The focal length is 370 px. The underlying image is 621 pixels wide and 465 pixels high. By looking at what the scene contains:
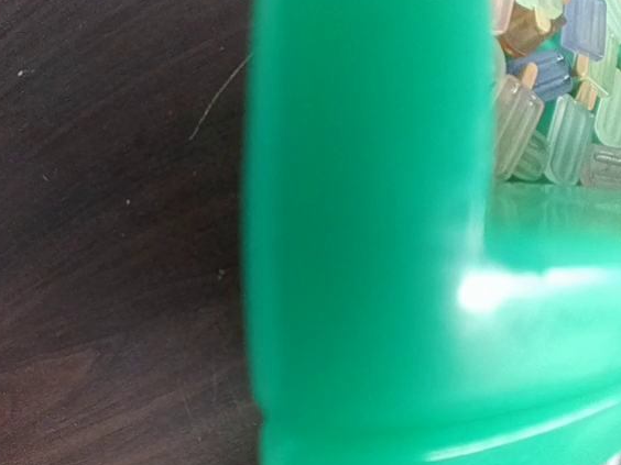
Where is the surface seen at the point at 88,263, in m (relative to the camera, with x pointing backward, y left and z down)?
(-0.143, 0.097, 0.013)

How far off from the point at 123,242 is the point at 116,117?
5.4cm

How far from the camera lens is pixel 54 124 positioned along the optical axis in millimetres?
135

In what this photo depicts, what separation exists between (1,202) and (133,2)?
0.112 meters

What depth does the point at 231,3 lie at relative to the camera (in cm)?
13.8

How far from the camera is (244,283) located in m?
0.150

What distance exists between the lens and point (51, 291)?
0.465 feet

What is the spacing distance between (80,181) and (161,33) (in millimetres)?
73

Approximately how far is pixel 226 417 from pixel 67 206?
0.120 m

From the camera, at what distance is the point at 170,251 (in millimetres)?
146

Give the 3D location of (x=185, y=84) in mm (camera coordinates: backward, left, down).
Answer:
(-140, 52, -62)

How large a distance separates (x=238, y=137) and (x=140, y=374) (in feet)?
0.374

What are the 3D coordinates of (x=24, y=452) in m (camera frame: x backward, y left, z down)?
(-0.147, 0.170, 0.128)

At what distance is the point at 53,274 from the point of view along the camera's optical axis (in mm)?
141

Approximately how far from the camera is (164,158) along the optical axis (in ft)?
0.466

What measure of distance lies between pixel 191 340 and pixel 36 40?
16.2 cm

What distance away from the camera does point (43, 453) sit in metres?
0.148

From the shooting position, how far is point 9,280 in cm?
13.9
